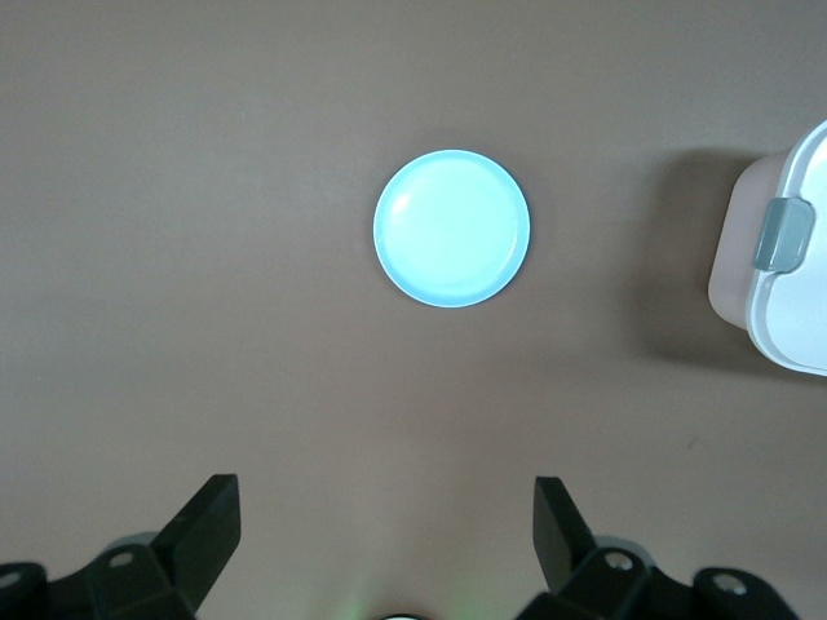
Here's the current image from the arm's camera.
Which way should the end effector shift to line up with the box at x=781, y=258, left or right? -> right
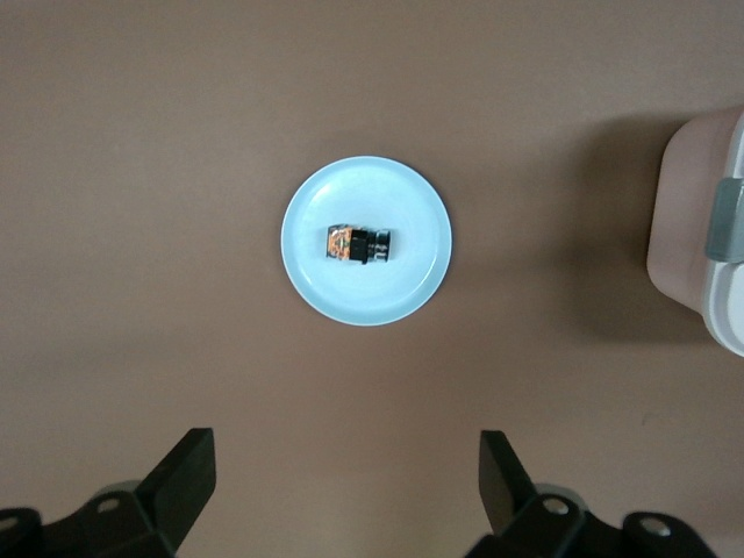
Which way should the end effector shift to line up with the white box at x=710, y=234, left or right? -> right
